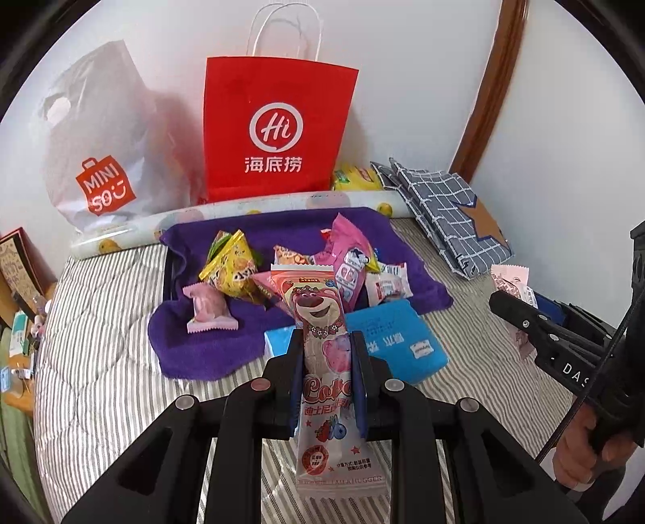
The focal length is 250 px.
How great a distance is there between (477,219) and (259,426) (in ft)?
1.999

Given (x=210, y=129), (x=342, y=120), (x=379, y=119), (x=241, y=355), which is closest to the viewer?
(x=241, y=355)

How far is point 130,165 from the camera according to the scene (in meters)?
0.235

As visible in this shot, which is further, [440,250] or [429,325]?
[440,250]

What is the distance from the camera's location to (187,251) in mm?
303

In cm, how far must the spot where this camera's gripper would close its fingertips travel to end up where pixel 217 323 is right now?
14.8

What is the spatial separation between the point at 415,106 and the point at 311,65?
330 mm

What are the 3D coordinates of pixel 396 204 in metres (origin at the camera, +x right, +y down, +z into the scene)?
(0.135, -0.138, 0.466)

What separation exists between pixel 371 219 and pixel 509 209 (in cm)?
45.4

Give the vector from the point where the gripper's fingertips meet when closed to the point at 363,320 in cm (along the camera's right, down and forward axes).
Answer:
(3.3, 0.7, 9.3)

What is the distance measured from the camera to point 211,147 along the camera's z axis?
0.311 meters

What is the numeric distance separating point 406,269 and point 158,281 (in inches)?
13.45

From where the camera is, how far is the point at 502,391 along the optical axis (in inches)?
9.60

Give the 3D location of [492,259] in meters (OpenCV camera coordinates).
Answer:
(0.333, -0.030, 0.424)

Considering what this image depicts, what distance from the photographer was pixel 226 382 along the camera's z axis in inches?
8.31

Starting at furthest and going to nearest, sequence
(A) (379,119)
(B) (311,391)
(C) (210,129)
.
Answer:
(A) (379,119)
(C) (210,129)
(B) (311,391)

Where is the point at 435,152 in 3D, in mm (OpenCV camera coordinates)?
(306, -346, 599)

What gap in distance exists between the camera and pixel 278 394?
2.87 inches

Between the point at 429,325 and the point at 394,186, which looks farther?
the point at 394,186

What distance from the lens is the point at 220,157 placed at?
33.0 cm

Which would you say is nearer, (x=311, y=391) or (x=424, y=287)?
(x=311, y=391)

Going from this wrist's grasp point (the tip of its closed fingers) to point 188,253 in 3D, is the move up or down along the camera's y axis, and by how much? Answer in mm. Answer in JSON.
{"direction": "up", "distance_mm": 64}

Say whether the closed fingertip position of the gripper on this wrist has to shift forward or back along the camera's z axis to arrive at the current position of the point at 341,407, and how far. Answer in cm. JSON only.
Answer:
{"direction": "back", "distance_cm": 3.7}

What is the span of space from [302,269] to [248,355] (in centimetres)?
12.6

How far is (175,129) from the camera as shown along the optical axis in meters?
0.331

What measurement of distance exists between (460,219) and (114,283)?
0.651 metres

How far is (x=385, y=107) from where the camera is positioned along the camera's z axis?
1.494 feet
